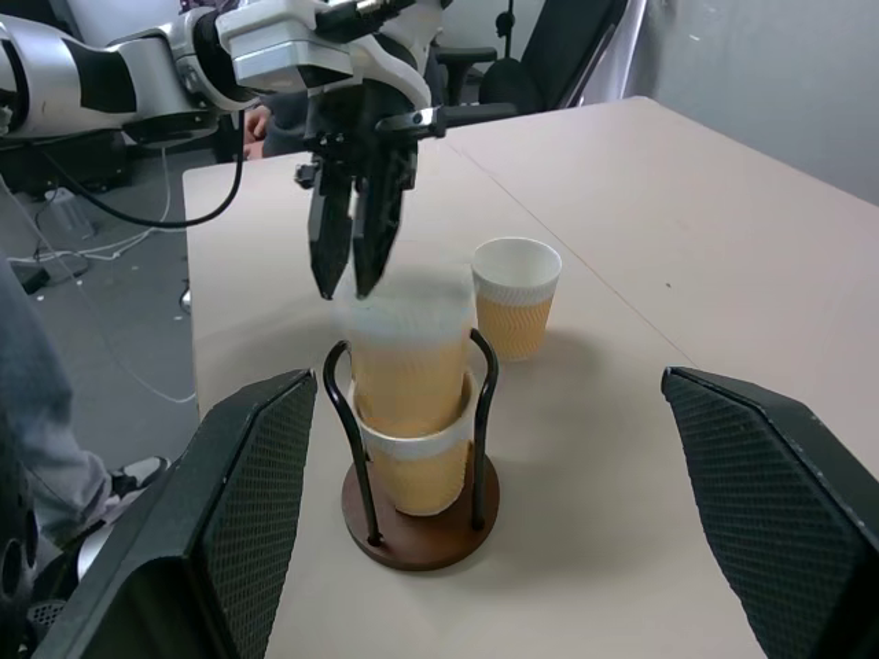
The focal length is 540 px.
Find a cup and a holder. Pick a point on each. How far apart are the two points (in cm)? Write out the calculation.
Cup: pixel (517, 271), depth ≈ 45.6 cm
Holder: pixel (401, 541), depth ≈ 33.1 cm
Difference in the image plane ≈ 20.0 cm
Depth difference = 45.6 - 33.1 = 12.5 cm
Total distance = sqrt(difference in the image plane^2 + depth difference^2) = sqrt(20.0^2 + 12.5^2) = 23.6 cm
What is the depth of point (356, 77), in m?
0.268
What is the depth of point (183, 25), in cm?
34.0
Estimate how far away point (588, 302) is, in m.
0.520
